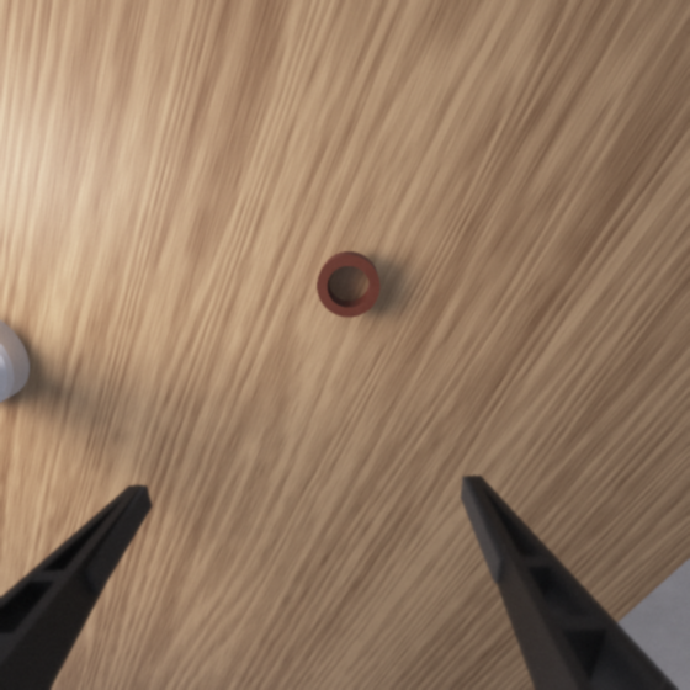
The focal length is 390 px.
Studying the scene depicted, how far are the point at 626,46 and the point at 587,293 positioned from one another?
162 mm

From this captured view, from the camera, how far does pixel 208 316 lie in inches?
12.86

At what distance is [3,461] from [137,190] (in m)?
0.312

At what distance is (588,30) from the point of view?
9.75 inches

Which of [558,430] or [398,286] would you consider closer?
[398,286]

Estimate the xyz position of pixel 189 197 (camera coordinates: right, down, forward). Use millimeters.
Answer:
(-116, -110, 292)

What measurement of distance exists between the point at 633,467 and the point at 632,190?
0.829 feet

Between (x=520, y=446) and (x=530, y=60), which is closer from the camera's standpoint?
(x=530, y=60)

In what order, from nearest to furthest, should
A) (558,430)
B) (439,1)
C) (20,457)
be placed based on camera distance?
1. (439,1)
2. (558,430)
3. (20,457)

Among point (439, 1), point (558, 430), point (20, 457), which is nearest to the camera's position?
point (439, 1)

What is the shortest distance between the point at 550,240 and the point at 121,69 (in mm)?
325

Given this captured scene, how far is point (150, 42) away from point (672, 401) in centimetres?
49.0

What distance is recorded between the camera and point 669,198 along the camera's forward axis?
28.3cm

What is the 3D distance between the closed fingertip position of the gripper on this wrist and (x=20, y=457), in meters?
0.436

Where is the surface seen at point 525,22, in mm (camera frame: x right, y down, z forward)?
(114, -203, 247)

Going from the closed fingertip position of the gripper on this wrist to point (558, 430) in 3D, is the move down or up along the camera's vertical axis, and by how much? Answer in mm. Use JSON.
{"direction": "down", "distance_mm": 44}

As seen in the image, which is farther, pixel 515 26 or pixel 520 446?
pixel 520 446

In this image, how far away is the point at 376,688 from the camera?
1.678ft

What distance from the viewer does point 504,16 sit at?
0.808 ft

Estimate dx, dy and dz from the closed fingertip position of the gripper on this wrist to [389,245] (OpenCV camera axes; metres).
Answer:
(0.044, -0.111, 0.209)

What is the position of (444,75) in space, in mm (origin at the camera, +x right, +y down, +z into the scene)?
(66, -178, 259)

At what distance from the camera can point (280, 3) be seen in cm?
24.7

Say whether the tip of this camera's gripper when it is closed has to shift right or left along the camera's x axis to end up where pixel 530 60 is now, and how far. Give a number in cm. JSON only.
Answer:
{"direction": "right", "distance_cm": 13.0}

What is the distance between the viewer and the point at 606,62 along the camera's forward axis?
0.832ft

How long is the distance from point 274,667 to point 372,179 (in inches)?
23.04

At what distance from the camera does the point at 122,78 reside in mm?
265

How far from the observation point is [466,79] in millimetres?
259
